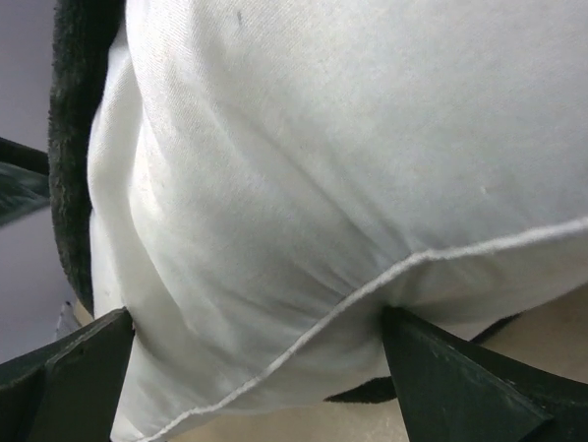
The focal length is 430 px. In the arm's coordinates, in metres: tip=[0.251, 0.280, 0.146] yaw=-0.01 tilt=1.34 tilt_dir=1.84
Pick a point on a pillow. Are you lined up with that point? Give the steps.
Pillow: at (360, 157)
Spot straight below the gripper: (257, 318)
Gap right in the picture ≈ 0.068 m
Gap up in the picture ≈ 0.019 m
Picture right, in the arm's axes = (cos(yaw), sin(yaw)) = (cos(-0.01), sin(-0.01)) = (1.000, -0.010)
Picture up, in the arm's axes = (-sin(yaw), cos(yaw)) = (0.010, 1.000)
Move = gap right · picture right + gap up · picture up = 0.068 · (1.000, -0.010) + 0.019 · (0.010, 1.000) = (0.068, 0.018) m
Goal = tip + move = (0.251, 0.280) + (0.068, 0.018) = (0.319, 0.298) m
Distance to move = √(0.068² + 0.018²) = 0.070 m
Lined up (within 0.02 m)? 0.070 ≥ 0.02, so no
